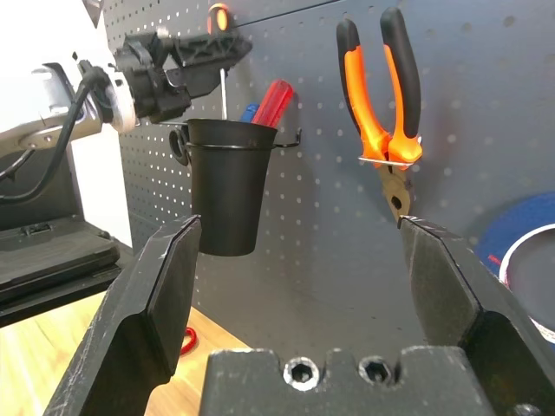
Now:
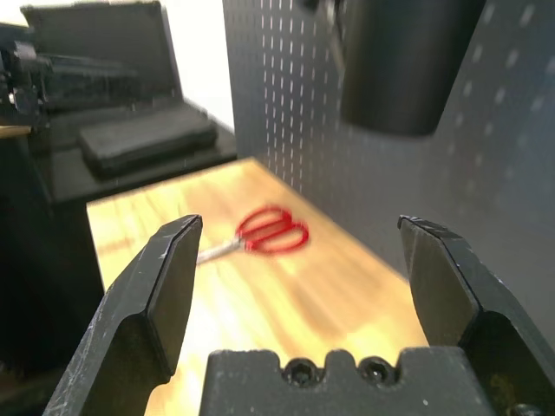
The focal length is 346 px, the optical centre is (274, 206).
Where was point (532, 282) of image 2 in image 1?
[345, 347]
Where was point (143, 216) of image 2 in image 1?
[33, 346]
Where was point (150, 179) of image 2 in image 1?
[42, 307]
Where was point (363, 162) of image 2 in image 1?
[233, 272]
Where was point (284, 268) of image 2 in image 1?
hidden
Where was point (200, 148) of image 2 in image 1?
[99, 270]
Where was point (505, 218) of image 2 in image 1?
[321, 303]
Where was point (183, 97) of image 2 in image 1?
[84, 221]
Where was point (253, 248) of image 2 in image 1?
hidden
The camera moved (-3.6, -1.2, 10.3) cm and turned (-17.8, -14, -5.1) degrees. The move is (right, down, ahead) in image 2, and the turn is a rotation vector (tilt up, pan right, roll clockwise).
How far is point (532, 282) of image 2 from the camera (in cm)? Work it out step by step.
Match in image 1: (345, 347)
Lens distortion: small
Corrected for the turn = (345, 347) rotated by (17.8, 14, 5.1) degrees = (422, 247)
Disparity in x = 422 - 532 = -110 px
Pixels from centre = 422 - 274 = 148 px
Depth = (focal length · move right - pixels from centre · move ahead) / disparity = (346 · (-3.6) - 148 · 10.3) / (-110) = (-1245.6 - 1524.4) / (-110) = -2770 / (-110) = 25.2 cm
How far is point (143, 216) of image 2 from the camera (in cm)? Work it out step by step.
Match in image 1: (33, 346)
Lens distortion: small
Corrected for the turn = (33, 346) rotated by (17.8, 14, 5.1) degrees = (147, 208)
Disparity in y = 208 - 216 = -8 px, too small to triangulate
Estimated depth ≈ 49.2 cm
